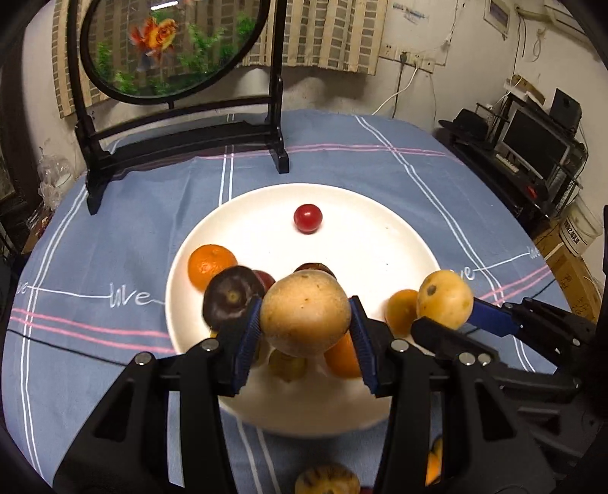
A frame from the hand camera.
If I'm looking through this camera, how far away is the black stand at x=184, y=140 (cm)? 32.6 centimeters.
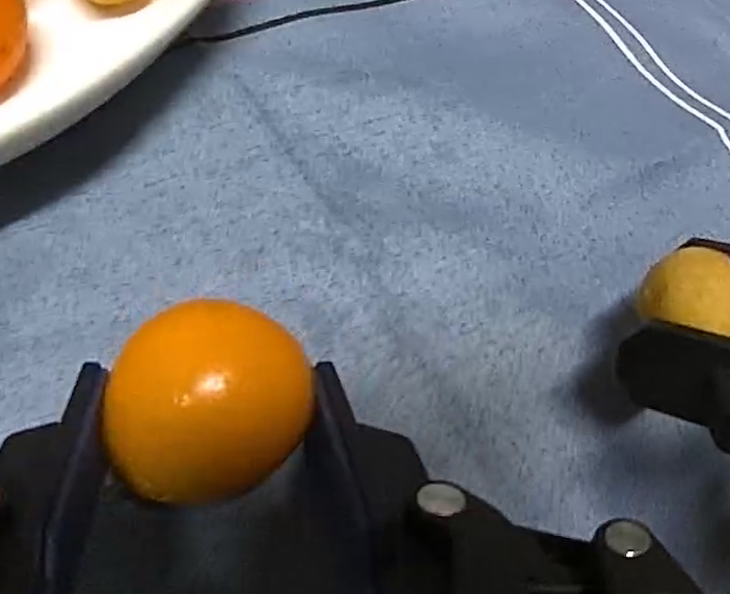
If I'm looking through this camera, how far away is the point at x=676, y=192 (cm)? 18.3 centimeters.
